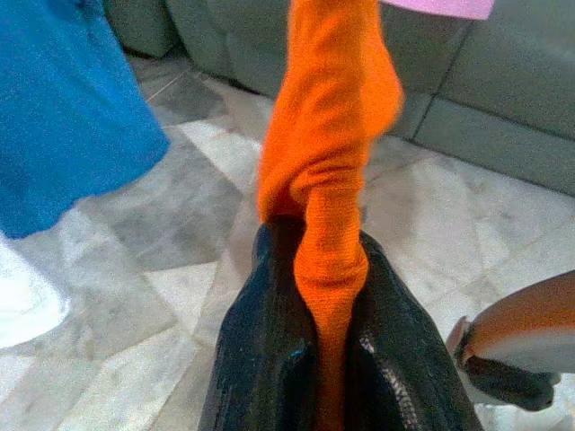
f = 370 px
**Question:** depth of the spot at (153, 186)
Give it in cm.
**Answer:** Close to 92.6 cm.

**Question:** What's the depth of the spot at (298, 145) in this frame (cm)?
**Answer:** About 7.1 cm.

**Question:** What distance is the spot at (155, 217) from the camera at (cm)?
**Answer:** 87.9 cm.

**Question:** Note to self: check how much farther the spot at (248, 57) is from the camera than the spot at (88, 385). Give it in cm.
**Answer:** My estimate is 25.4 cm.

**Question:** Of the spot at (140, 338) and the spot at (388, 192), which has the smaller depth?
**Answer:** Should be the spot at (140, 338).

